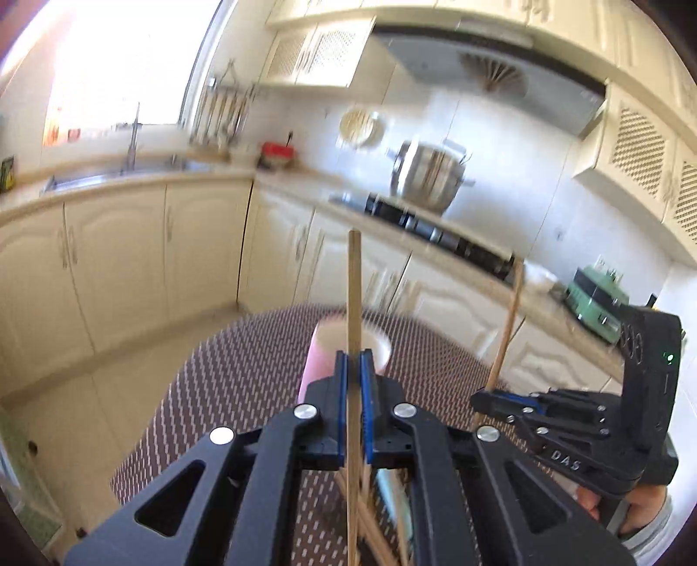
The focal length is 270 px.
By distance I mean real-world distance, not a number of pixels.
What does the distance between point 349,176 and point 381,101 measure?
19.80 inches

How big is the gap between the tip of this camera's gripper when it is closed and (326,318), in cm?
35.5

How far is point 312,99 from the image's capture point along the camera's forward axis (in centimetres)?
145.6

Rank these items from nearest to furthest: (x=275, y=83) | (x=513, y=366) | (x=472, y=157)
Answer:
(x=513, y=366) < (x=472, y=157) < (x=275, y=83)

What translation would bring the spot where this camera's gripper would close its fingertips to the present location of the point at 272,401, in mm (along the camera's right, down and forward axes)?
(-94, 99, 167)

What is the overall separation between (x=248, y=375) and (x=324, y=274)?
0.74 meters

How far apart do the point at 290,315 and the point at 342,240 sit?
54.4 cm

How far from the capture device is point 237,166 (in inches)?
50.29

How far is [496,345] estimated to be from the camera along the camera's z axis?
730mm

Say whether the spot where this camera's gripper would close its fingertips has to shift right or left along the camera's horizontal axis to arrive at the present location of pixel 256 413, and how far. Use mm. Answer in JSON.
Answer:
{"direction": "left", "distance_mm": 108}

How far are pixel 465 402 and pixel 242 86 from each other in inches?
74.51

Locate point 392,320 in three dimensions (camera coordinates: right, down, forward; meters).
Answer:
(0.086, 0.059, 0.542)

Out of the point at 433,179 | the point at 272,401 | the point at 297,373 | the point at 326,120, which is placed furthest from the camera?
the point at 326,120

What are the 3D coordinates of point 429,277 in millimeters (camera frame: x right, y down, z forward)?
(243, -41, 805)

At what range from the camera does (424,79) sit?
1043 millimetres

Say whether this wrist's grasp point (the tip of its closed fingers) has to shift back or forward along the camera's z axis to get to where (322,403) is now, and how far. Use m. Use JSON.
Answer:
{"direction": "back", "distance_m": 0.040}

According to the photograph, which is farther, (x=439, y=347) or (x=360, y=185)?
(x=360, y=185)

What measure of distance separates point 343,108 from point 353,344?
1702mm

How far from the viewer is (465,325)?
0.78 meters

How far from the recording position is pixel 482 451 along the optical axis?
0.201ft

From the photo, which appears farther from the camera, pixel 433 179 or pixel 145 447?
pixel 433 179

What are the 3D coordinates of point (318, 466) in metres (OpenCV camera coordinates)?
(-0.010, 0.053, 0.068)

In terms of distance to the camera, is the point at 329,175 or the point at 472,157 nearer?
the point at 472,157

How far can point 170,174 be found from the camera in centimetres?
79.0

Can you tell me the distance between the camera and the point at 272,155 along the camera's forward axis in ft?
4.94

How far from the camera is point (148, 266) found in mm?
871

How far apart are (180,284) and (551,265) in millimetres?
1748
